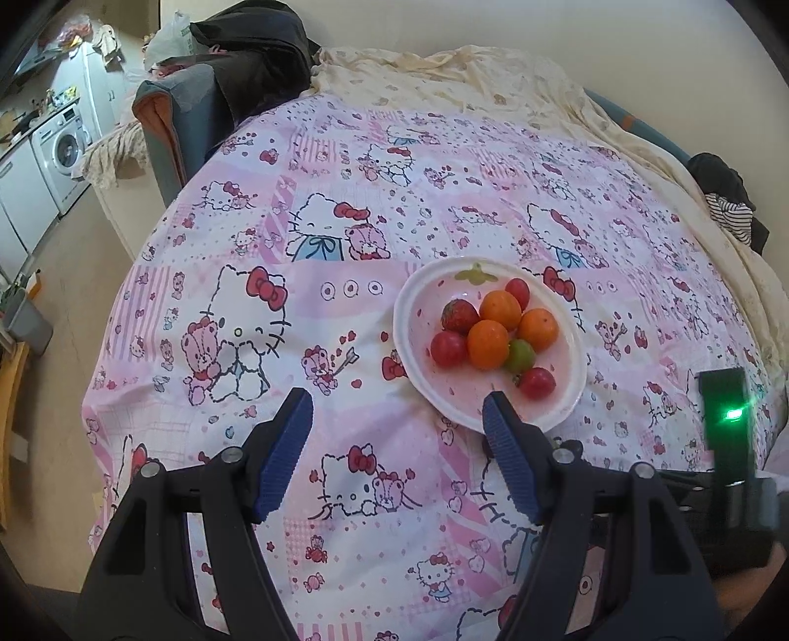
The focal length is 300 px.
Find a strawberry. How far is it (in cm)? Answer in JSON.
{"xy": [458, 315], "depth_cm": 26.9}
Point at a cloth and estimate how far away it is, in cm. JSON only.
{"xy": [344, 196], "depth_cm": 37.1}
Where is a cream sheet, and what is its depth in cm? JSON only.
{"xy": [469, 83], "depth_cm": 97.5}
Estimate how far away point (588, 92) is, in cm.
91.6
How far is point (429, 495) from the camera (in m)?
0.193
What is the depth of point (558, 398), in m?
0.245
